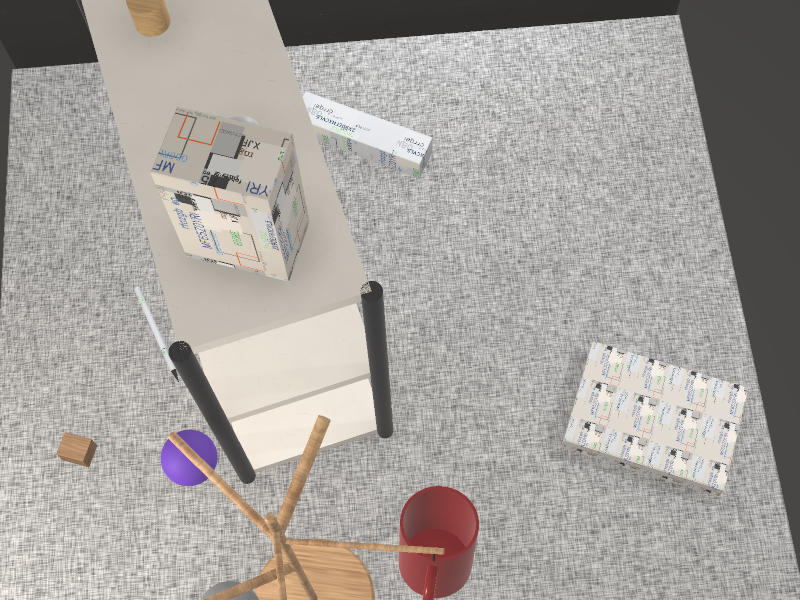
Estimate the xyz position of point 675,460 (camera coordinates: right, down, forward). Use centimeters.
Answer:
(32.9, 19.2, 140.7)

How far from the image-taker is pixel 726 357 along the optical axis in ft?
4.890

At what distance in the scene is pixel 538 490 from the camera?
1428mm

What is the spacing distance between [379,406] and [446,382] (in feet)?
0.551

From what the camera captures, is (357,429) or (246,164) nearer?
(246,164)

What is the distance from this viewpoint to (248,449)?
143.8 centimetres

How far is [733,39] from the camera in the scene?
2.450m

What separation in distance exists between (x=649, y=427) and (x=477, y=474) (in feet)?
0.707

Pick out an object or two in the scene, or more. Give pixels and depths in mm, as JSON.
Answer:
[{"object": "box", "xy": [368, 135], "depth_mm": 1577}, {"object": "cylinder", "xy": [149, 16], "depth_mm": 1136}]

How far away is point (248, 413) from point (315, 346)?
0.330ft

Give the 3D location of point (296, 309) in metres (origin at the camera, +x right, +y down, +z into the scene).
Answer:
(-0.092, 0.008, 1.050)

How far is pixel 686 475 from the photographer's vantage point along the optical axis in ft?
4.591

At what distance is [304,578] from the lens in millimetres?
1225

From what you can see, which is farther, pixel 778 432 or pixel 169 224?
pixel 778 432

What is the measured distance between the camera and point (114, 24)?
117.1 cm

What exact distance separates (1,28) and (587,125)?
827 mm

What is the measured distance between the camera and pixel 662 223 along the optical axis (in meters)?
1.565

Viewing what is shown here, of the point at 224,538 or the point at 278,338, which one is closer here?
the point at 278,338
